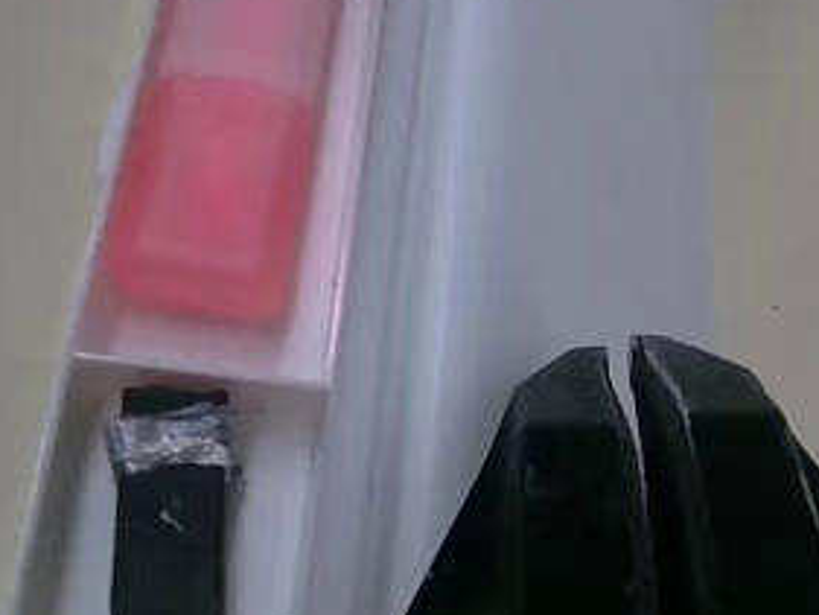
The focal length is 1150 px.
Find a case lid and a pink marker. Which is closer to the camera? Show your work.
Case lid: at (537, 155), depth ≈ 11.4 cm
Pink marker: at (208, 222), depth ≈ 17.2 cm
Compare the depths: 11.4 < 17.2
Closer: case lid
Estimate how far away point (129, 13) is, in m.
0.196
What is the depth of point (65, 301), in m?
0.172
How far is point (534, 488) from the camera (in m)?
0.070
